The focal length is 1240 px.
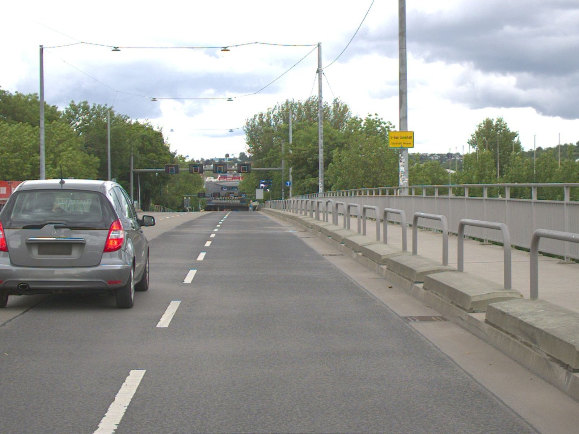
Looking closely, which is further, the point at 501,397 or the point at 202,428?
the point at 501,397

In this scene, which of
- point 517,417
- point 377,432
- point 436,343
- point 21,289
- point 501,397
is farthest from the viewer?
point 21,289

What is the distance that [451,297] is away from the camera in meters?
15.0

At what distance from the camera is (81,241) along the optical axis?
13917mm

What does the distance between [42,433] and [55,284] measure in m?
6.12

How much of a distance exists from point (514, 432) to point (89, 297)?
6.95 m

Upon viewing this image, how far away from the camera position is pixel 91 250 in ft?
45.7

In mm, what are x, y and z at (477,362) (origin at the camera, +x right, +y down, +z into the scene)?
(1678, 1294, 11073)

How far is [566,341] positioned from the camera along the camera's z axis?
9.82 m

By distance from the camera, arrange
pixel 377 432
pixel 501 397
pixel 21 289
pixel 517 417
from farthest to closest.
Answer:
pixel 21 289 > pixel 501 397 > pixel 517 417 > pixel 377 432

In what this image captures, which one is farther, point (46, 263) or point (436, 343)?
point (46, 263)

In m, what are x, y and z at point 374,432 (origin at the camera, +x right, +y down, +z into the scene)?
(0.54, 1.37, 7.94)

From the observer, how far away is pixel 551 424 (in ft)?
27.1

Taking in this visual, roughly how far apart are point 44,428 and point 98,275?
5999 mm

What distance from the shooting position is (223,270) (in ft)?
76.3

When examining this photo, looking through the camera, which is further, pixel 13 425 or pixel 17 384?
pixel 17 384

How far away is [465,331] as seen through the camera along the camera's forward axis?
13.5 meters

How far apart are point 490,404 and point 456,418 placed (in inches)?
25.6

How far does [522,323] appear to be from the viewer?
11225mm

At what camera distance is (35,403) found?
28.9 feet

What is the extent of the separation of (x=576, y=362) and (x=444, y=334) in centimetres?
395

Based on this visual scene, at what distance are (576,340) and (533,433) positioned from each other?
1920 mm

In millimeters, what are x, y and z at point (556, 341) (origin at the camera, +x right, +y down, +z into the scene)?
(2132, 989, 9906)
